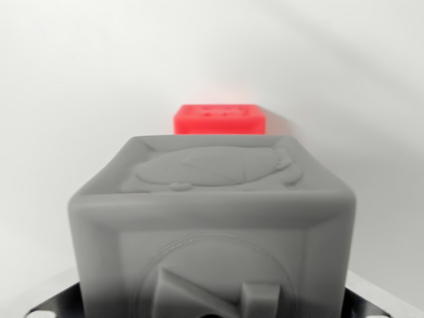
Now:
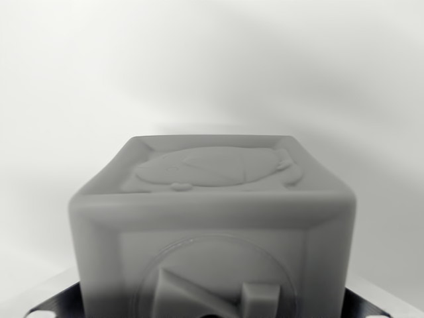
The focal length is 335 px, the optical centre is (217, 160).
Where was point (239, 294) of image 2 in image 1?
moved
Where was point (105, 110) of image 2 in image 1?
out of view
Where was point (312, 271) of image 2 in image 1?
moved
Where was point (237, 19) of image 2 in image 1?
out of view
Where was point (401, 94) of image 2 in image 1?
[16, 87]
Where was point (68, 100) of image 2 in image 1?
out of view
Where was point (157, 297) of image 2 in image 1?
moved
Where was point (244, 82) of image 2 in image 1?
out of view
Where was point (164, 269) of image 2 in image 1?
moved
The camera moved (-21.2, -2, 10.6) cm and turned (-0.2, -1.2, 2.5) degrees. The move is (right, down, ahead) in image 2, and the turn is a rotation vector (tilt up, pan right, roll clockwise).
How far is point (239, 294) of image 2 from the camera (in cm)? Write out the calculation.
Same point in image 1: it moved, so can't triangulate
Depth by eye ≈ 7.9 cm
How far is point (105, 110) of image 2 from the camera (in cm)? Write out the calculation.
Same point in image 1: out of view, so can't triangulate
Depth by eye ≈ 13.7 cm
